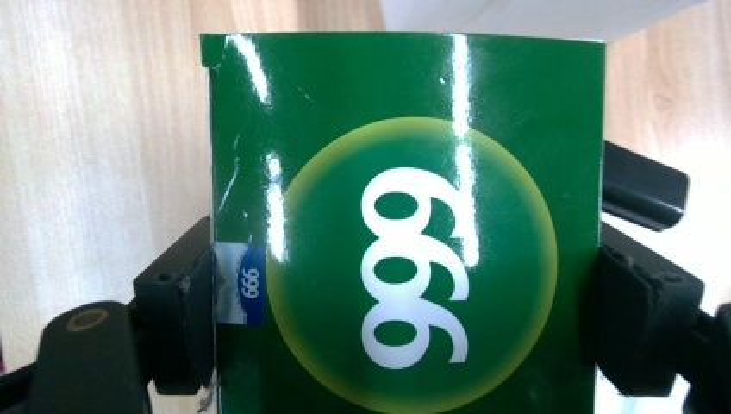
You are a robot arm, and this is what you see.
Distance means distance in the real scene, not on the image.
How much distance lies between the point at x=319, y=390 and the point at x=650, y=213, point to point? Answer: 8.6 in
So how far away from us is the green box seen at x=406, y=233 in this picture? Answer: 2.9 in
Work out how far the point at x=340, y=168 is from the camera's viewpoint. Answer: 2.8 in
